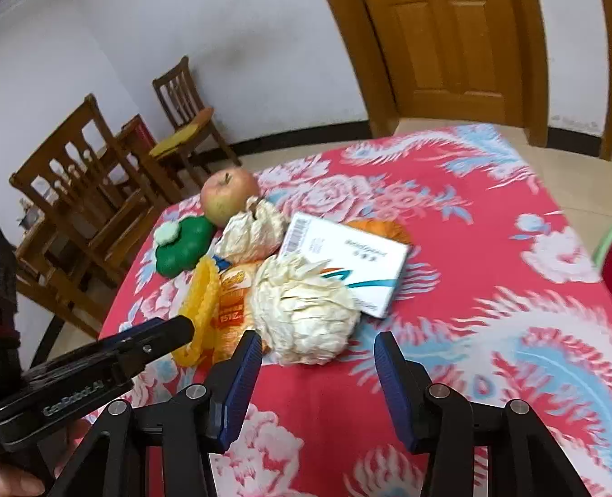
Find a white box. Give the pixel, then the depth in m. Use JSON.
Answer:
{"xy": [349, 268], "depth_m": 0.180}

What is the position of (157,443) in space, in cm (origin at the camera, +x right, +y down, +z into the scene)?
(-4.6, 5.7, 6.0)

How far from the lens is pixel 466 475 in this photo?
0.128 ft

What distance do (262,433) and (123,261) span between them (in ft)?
3.615

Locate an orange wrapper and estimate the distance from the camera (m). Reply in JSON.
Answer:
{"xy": [232, 304], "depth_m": 0.218}

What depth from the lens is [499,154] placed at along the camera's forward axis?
9.68 inches

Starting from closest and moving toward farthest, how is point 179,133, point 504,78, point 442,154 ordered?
point 442,154, point 504,78, point 179,133

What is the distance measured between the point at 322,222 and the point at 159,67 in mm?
2239

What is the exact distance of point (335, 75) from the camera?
127.3 centimetres

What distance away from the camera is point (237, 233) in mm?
243

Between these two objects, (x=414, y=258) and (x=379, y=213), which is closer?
(x=414, y=258)

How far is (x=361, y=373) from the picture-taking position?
0.160 meters

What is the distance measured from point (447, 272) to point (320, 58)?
1.456 m

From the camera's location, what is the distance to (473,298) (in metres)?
0.161

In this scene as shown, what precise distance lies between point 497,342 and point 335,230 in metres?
0.131

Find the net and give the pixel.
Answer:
[200,313]

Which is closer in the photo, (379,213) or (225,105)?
(379,213)

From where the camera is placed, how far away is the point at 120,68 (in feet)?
5.447

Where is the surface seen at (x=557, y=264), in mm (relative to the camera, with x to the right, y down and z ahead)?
(185, 8, 144)

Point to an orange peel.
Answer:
(380, 230)

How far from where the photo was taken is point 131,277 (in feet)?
1.231
